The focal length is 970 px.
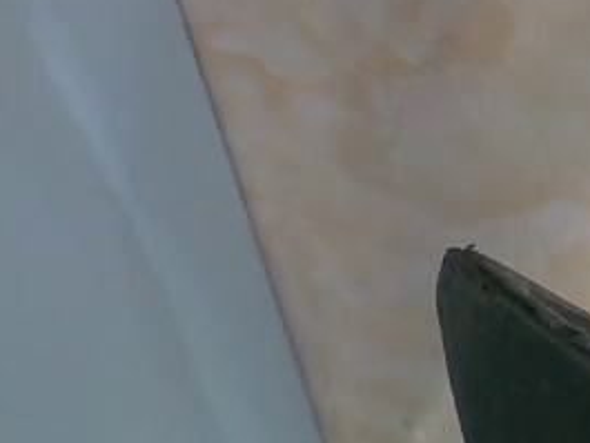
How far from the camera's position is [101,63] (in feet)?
0.684

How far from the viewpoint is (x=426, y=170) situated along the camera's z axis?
0.758 feet

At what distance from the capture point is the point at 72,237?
0.658 ft

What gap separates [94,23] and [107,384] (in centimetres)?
7.9

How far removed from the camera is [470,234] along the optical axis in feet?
0.776

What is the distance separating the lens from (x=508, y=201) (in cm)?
22.7

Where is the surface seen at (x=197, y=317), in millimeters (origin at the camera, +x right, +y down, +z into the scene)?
(-25, 23, 242)

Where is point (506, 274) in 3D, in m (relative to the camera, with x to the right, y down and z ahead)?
(0.028, 0.007, 0.135)

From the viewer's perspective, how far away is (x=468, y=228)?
0.773 feet

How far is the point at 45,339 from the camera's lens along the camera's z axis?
0.192 m

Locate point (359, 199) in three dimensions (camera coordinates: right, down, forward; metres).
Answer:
(0.015, -0.006, 0.243)

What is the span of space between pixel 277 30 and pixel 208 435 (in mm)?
102

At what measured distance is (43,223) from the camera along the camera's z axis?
192mm

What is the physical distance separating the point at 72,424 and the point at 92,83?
0.072m

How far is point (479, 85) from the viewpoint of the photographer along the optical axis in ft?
0.703
